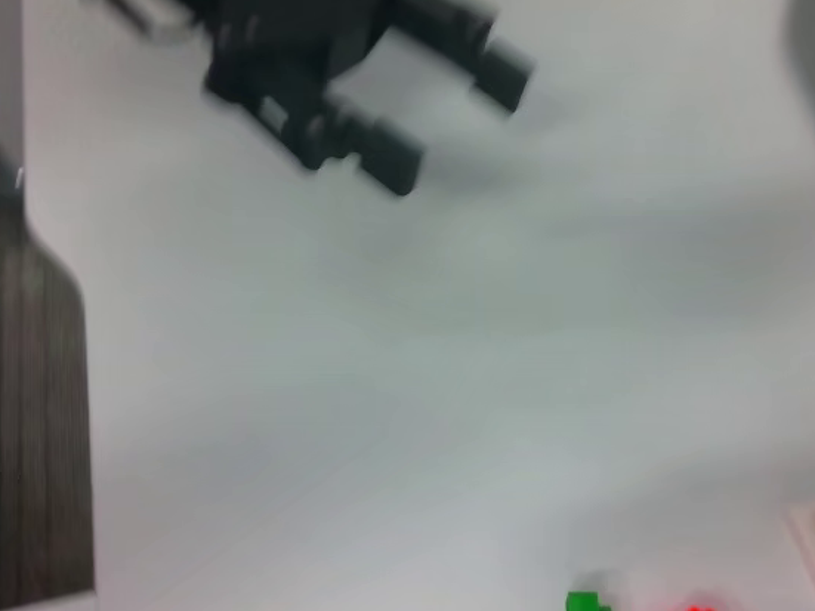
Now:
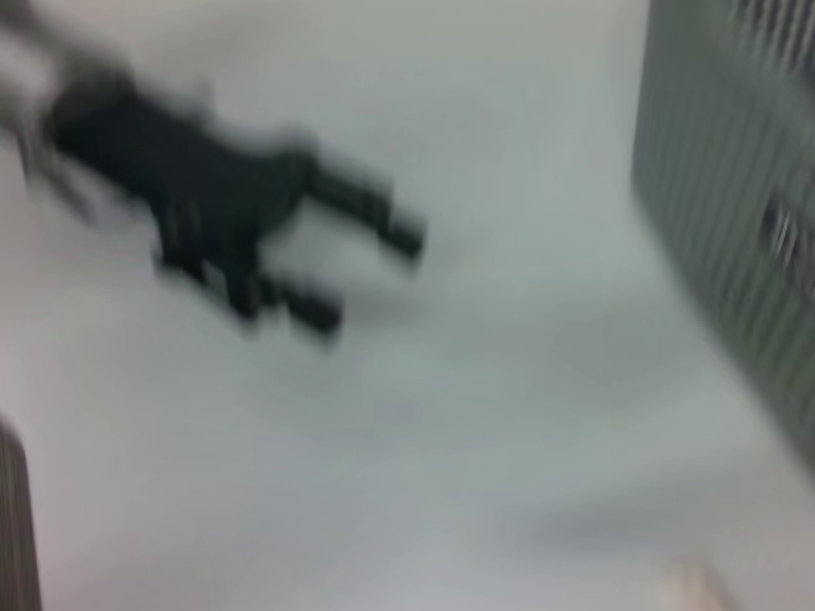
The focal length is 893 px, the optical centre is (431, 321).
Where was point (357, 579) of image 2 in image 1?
[428, 458]
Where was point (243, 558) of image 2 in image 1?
[304, 422]
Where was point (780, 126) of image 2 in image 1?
out of view
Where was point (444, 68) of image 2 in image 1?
out of view
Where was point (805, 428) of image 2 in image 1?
out of view
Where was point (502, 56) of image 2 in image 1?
out of view
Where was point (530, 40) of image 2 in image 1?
out of view
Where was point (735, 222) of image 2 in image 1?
out of view
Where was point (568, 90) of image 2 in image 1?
out of view
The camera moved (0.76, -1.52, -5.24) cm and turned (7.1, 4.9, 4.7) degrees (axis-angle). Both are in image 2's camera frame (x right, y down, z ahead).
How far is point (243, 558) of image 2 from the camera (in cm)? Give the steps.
Match in image 1: (304, 422)
Lens distortion: small
Corrected for the turn = (304, 422) rotated by (-7.1, -4.9, -4.7) degrees = (235, 553)
Shift in x = 235 - 243 = -8 px, too small to triangulate
Depth by eye ~ 38.1 cm
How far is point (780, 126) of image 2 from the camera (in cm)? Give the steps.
Match in image 1: out of view, so can't triangulate
Depth by eye ~ 29.8 cm
